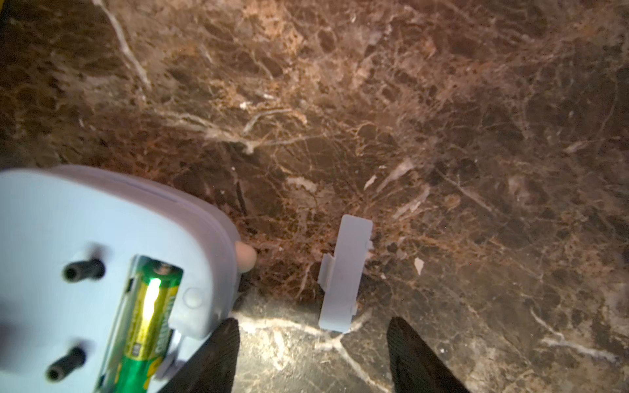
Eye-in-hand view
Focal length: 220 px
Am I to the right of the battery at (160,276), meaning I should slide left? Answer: yes
